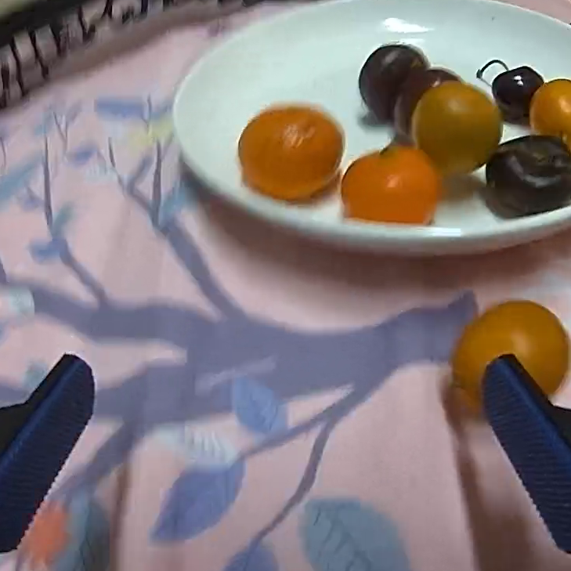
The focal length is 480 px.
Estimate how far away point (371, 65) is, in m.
0.233
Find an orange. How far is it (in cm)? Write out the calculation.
Pixel: (395, 185)
Endpoints: (342, 180), (440, 187)
Size in pixels = √((440 - 342)² + (187 - 180)²) = 98 px
Physical size ≈ 3.7 cm
Depth = focal length × physical size / size in pixels = 480 × 3.7 / 98 = 18.1 cm
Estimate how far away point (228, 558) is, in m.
0.116
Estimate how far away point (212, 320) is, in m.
0.181
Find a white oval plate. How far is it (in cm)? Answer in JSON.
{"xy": [305, 57], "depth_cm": 31.0}
